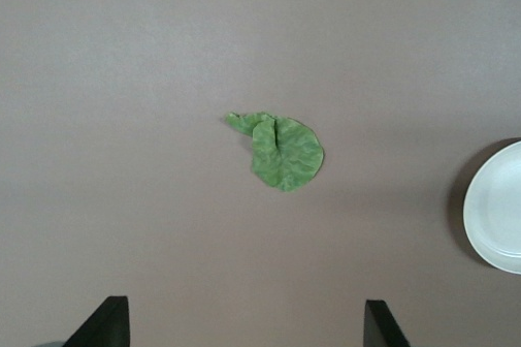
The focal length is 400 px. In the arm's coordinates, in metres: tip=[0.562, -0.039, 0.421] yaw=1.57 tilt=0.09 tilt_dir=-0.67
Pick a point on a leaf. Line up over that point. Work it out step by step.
Leaf: at (288, 153)
Spot straight below the gripper: (281, 166)
Offset right in the image ≈ 0.010 m
Offset up in the image ≈ 0.018 m
Image right, in the arm's axes = (cos(yaw), sin(yaw)) = (cos(1.57), sin(1.57)) = (0.001, 1.000)
Image up, in the arm's axes = (-sin(yaw), cos(yaw)) = (-1.000, 0.001)
Move = offset right × image right + offset up × image up = 0.010 × (0.001, 1.000) + 0.018 × (-1.000, 0.001) = (-0.018, 0.010) m
Target = tip + move = (0.562, -0.039) + (-0.018, 0.010) = (0.544, -0.029) m
Length of the move = √((-0.018)² + 0.010²) = 0.021 m
Lined up before moving (within 0.02 m)? 0.021 ≥ 0.02, so no
